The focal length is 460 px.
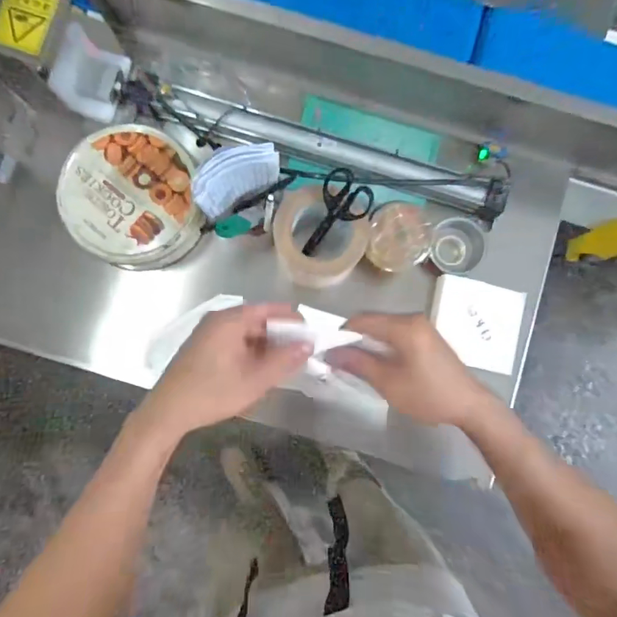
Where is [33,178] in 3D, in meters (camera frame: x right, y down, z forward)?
(-0.432, -0.204, 0.724)

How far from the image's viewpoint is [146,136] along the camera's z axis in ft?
2.054

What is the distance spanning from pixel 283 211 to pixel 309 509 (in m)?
0.368

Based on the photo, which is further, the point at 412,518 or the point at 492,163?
the point at 492,163

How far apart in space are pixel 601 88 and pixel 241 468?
94.0 centimetres

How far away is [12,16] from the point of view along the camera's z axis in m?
0.568

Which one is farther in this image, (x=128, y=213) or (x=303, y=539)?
(x=128, y=213)

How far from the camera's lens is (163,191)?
622 mm

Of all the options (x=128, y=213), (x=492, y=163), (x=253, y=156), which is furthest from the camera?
(x=492, y=163)

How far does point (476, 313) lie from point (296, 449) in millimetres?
357

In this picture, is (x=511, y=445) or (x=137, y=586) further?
(x=511, y=445)

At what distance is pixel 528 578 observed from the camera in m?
0.363

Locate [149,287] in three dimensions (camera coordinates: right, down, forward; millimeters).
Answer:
(-315, -42, 913)

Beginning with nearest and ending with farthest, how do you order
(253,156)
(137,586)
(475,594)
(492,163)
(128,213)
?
(137,586), (475,594), (253,156), (128,213), (492,163)

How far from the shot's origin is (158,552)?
0.350m

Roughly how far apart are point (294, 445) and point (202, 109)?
0.492m

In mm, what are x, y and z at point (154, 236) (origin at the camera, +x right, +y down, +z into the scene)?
(-204, -95, 611)

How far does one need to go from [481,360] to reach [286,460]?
0.356 meters

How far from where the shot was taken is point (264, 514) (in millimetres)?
393

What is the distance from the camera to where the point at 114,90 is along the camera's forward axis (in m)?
0.662

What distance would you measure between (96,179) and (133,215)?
0.228 feet

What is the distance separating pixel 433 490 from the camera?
0.404 metres

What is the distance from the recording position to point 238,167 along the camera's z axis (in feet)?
1.728
